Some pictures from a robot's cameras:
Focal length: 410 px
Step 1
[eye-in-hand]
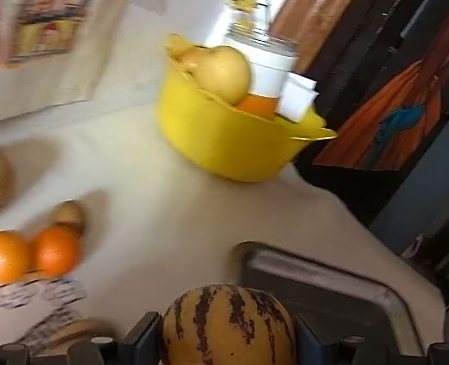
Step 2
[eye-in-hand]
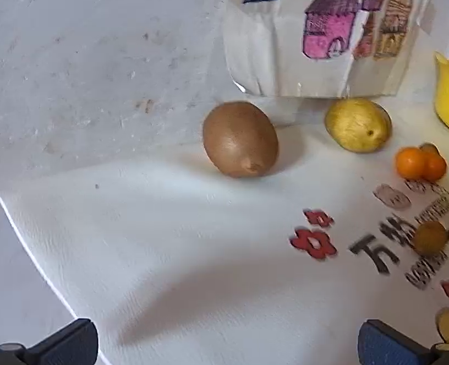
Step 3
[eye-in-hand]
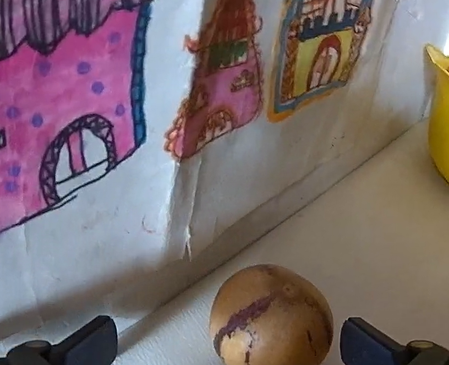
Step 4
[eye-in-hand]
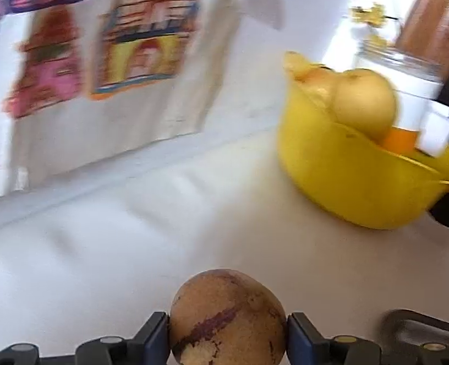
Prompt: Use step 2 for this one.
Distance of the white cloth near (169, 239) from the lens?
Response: 22.8 cm.

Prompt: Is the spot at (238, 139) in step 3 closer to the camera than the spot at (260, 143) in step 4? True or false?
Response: True.

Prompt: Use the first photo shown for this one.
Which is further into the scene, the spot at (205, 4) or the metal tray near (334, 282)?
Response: The spot at (205, 4).

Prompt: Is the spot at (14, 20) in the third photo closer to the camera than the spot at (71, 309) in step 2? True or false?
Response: True.

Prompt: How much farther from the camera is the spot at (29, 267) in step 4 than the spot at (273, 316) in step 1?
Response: 8.8 cm.

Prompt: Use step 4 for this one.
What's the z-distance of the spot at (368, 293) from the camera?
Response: 30.4 cm.

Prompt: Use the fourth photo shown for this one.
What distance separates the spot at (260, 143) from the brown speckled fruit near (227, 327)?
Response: 32.4 cm.

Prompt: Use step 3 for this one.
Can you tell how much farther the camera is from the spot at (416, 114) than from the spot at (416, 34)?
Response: 9.5 cm.

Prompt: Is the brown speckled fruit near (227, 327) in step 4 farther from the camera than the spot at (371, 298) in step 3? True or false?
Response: False.

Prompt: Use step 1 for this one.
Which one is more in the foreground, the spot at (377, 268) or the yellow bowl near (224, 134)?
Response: The yellow bowl near (224, 134).

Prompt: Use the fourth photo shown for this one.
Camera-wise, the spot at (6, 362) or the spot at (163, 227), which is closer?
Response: The spot at (6, 362).

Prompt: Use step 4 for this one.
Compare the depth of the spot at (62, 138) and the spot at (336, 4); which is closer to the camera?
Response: The spot at (62, 138).

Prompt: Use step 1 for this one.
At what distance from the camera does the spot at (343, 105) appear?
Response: 80.9 cm.

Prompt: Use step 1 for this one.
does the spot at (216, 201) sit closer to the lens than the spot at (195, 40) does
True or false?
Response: True.

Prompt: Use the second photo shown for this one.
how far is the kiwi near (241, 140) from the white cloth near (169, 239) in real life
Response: 9.0 cm.

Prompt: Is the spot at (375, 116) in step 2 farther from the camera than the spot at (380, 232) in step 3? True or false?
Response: True.

